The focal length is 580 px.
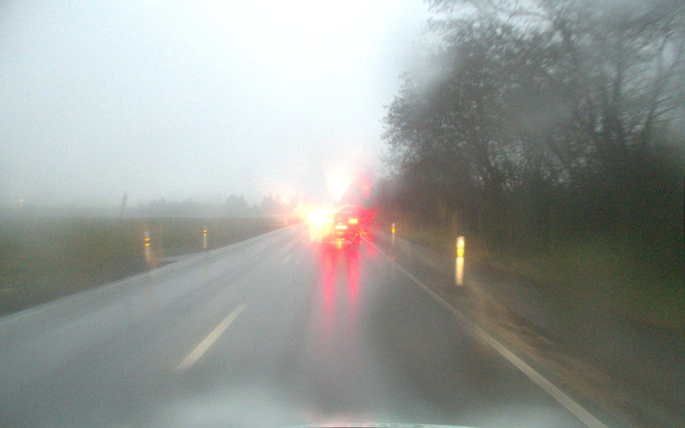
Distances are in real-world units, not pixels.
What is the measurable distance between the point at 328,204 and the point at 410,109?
5762 millimetres

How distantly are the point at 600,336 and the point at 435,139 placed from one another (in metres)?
22.2

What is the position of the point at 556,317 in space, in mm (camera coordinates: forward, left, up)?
(9615, -3485, -1701)

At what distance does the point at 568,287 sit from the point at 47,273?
17.8 metres

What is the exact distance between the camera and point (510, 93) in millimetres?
25893

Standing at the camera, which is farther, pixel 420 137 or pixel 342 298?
pixel 420 137

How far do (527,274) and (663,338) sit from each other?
26.1 ft

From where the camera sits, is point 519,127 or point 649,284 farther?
point 519,127

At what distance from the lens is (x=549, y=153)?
20.4m

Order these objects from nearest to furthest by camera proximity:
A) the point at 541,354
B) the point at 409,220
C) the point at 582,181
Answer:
the point at 541,354, the point at 582,181, the point at 409,220

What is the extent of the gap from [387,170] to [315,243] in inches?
952

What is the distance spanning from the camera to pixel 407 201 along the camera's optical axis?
6003 centimetres

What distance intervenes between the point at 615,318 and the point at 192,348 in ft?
24.9

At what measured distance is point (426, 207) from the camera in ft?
178

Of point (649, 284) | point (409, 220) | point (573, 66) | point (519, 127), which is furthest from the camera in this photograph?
point (409, 220)

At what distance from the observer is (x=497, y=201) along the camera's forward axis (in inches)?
1169

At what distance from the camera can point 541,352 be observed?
6892 millimetres

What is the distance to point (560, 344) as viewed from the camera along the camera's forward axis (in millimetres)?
7670

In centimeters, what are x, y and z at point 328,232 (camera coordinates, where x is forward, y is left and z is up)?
(2552, 87, -94)

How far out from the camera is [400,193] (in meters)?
60.0

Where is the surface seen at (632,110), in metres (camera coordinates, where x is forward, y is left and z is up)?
(15.35, -7.59, 2.55)

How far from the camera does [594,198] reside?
17495 mm

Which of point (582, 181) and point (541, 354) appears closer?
point (541, 354)
